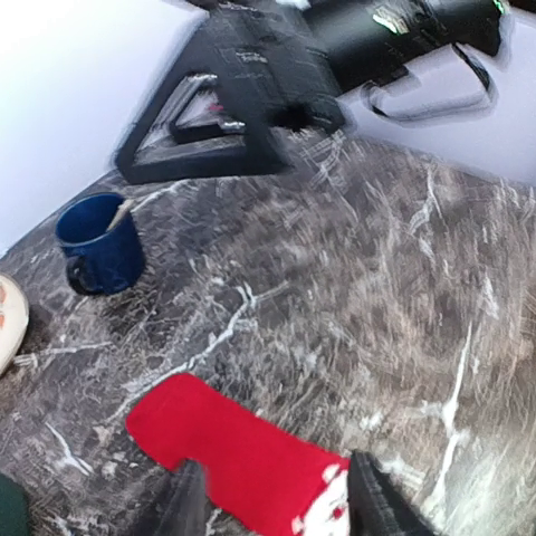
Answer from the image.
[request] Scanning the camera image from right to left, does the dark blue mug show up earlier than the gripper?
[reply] no
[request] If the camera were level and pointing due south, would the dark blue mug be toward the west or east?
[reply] east
